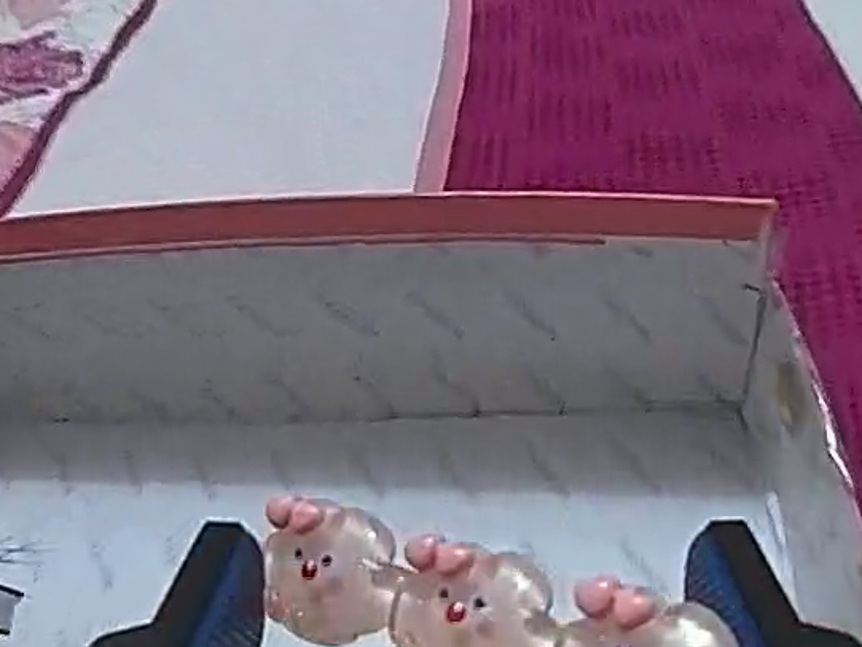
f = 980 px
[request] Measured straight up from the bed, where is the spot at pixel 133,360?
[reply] 2.2 cm
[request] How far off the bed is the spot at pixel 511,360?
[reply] 1.8 cm
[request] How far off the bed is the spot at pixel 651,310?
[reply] 3.9 cm
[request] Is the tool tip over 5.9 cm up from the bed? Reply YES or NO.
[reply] YES
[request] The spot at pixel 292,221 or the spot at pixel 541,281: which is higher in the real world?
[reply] the spot at pixel 292,221
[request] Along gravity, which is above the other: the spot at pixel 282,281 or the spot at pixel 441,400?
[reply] the spot at pixel 282,281
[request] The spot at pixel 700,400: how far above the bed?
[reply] 0.0 cm
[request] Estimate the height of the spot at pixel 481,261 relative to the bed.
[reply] 5.8 cm
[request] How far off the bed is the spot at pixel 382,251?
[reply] 6.3 cm
